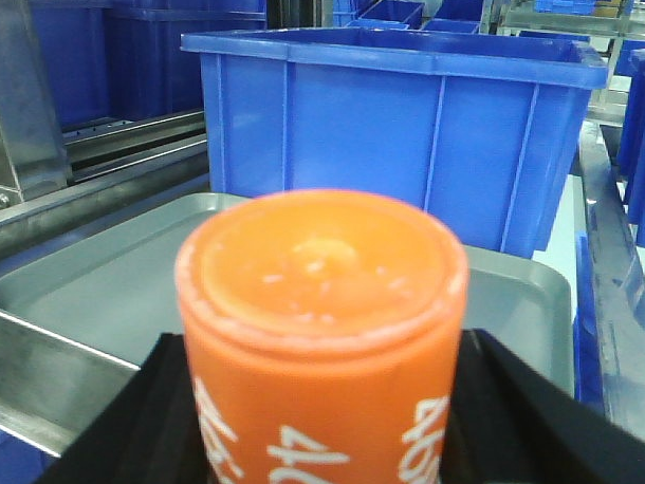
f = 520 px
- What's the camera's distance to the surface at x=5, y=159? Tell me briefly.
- Roughly 0.428 m.
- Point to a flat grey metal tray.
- x=85, y=294
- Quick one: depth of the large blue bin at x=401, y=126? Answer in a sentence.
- It's about 0.435 m away.
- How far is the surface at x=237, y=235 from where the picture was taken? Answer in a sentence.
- It's about 0.090 m away.
